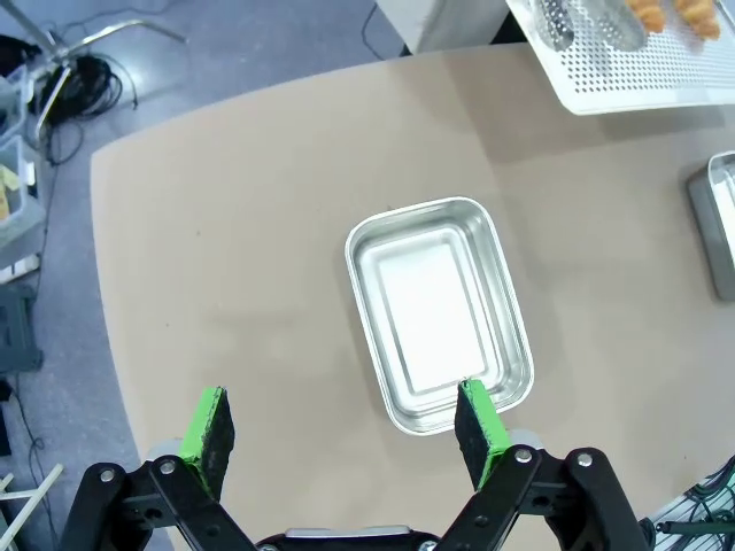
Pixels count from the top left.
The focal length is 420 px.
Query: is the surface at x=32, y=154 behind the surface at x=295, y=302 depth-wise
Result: yes
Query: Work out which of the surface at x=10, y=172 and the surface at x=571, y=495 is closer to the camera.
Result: surface at x=571, y=495
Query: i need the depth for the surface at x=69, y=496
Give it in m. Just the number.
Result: 1.26
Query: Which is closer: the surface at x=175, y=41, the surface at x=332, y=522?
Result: surface at x=332, y=522
